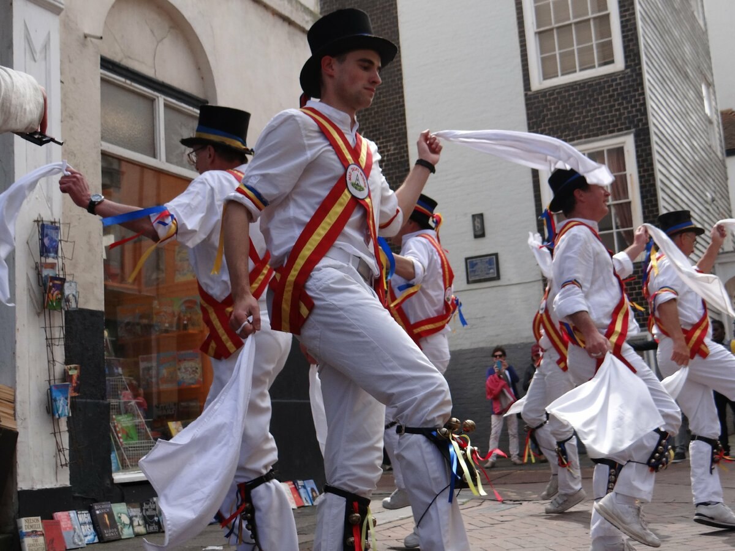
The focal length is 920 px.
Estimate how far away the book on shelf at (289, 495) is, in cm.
826.6
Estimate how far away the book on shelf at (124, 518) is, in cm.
679.3
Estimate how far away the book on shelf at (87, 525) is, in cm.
641.8
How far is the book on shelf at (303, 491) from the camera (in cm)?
852.3
